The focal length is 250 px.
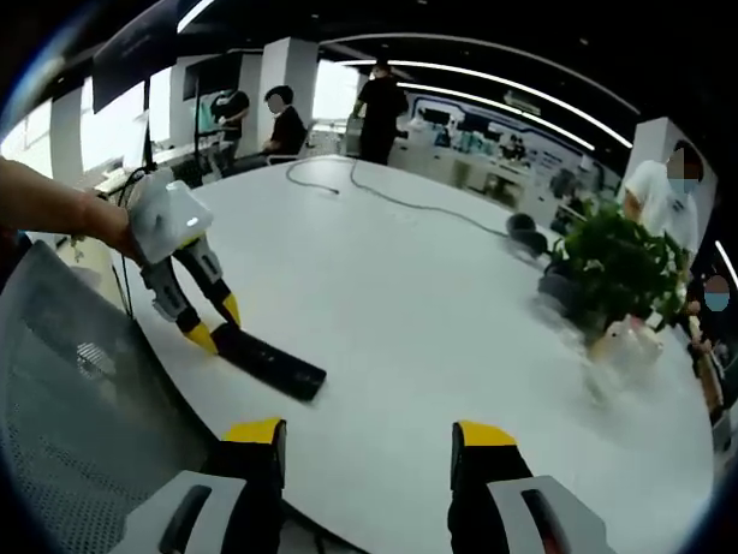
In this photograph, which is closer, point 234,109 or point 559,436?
point 559,436

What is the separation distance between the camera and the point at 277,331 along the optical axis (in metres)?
0.298

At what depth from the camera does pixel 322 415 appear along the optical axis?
0.725ft

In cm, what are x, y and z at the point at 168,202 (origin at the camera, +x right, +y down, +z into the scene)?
(-16.4, -6.6, 15.6)

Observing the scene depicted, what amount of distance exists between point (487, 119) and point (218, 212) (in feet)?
18.660

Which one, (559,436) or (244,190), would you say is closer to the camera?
(559,436)

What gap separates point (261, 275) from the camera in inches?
14.95

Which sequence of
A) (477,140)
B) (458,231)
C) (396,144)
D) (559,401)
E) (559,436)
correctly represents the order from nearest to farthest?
(559,436) < (559,401) < (458,231) < (396,144) < (477,140)

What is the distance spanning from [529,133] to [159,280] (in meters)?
6.117

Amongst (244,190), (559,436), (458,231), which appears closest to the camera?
(559,436)

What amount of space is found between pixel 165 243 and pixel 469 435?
0.789 ft

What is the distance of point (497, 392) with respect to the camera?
0.263m

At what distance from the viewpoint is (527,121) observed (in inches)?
153.50

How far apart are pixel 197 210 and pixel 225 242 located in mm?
304

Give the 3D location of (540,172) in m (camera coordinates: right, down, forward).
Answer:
(2.085, -1.335, 2.415)

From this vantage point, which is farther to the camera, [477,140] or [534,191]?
[477,140]

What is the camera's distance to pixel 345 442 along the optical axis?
0.657ft

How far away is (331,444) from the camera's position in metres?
0.197

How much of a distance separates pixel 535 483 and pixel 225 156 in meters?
2.452

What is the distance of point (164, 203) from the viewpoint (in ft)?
0.498

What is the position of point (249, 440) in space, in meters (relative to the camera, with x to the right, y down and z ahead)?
(-0.045, 0.060, 0.073)

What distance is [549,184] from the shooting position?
2330 millimetres

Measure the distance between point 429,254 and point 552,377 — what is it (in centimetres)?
33.0
